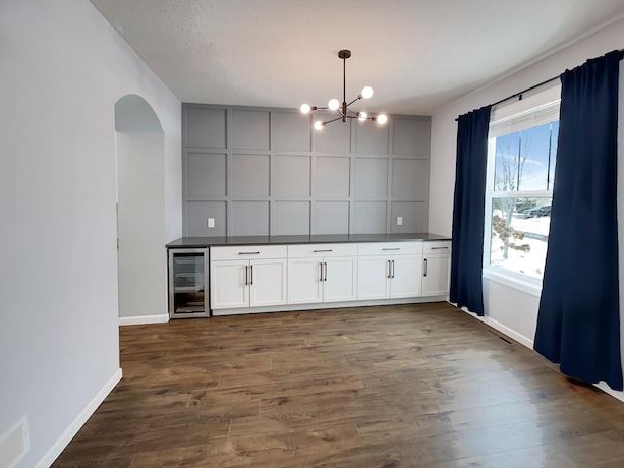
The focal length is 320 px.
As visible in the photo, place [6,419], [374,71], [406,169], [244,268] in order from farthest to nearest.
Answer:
[406,169] → [244,268] → [374,71] → [6,419]

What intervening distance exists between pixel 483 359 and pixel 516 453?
1.11 metres

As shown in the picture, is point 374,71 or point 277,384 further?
point 374,71

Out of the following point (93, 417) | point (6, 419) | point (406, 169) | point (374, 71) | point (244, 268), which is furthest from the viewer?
point (406, 169)

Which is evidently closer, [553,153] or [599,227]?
[599,227]

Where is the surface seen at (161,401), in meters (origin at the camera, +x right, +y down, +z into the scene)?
(-1.03, 1.14, 2.19)

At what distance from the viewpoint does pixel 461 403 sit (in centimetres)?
218

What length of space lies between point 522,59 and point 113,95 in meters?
3.39

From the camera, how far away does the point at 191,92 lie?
147 inches

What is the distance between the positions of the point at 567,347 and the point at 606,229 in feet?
3.07

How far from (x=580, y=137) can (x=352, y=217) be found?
2726 mm

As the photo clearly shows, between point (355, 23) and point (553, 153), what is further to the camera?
point (553, 153)

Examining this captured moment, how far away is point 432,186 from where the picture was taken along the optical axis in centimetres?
476

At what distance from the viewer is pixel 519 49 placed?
2658mm

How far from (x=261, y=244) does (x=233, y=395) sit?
1837 millimetres

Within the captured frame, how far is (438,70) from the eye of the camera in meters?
3.10

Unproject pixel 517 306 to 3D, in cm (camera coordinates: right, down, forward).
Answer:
(205, 73, 321)

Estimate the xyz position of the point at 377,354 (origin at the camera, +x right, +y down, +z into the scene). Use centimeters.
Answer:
(58, 108, 289)

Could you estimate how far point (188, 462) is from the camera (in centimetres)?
167

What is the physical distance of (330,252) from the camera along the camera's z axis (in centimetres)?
400

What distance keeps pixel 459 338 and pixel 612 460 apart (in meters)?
1.55

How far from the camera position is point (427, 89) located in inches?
142

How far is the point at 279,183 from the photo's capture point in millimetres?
4462
